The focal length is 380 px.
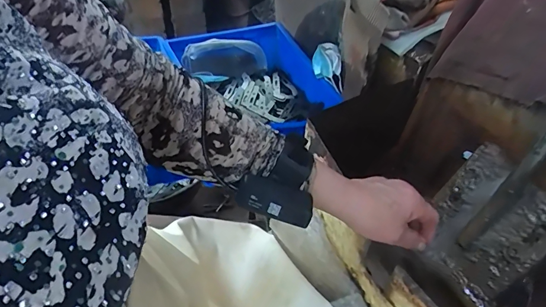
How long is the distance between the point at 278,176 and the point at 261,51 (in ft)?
2.071

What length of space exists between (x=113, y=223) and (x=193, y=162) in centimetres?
17.7

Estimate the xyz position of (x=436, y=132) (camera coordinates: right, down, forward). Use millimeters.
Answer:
(281, -36, 653)

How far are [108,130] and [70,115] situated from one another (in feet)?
0.072

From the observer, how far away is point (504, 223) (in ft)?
1.709

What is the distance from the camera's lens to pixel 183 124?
13.31 inches

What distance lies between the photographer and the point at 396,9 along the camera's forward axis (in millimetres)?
674

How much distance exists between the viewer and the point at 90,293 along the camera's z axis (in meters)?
0.157

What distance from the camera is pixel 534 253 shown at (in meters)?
0.489

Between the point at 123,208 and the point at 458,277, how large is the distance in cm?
52.0

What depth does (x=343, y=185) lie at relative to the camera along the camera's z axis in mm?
400

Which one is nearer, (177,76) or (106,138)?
(106,138)

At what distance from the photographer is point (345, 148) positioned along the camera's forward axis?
0.801 m

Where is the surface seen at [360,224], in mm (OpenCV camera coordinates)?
(94, 76, 406)

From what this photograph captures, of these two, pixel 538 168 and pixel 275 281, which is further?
pixel 275 281

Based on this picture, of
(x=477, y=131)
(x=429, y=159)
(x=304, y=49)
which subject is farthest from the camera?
(x=304, y=49)

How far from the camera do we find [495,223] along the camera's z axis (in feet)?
1.736

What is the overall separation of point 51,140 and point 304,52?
2.490 feet

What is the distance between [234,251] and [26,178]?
1.732ft

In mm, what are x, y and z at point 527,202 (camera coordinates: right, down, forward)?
(334, 64, 497)

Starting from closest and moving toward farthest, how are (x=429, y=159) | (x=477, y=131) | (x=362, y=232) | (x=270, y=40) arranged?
(x=362, y=232), (x=477, y=131), (x=429, y=159), (x=270, y=40)

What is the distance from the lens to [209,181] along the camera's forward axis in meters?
0.382

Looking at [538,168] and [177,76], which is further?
[538,168]
